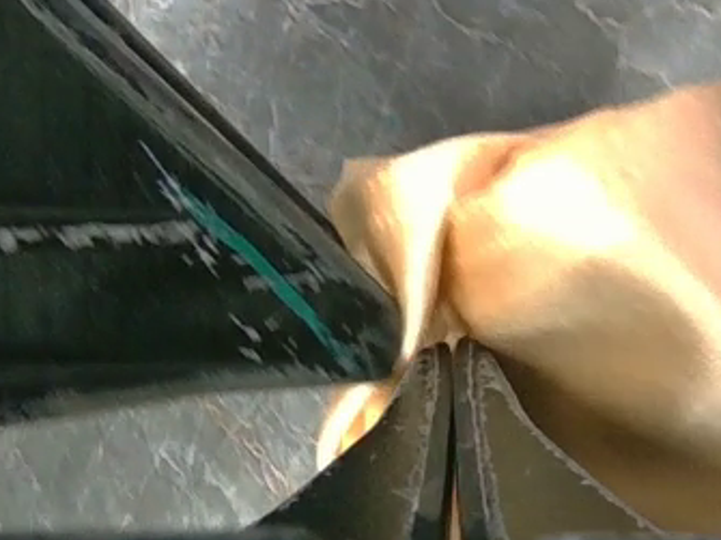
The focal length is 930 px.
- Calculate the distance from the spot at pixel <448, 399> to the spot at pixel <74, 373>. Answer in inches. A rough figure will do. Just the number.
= 2
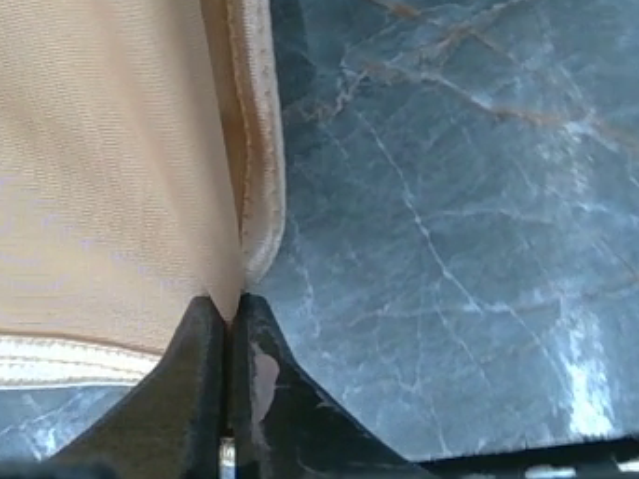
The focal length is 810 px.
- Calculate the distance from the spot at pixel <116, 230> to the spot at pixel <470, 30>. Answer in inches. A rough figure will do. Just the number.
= 3
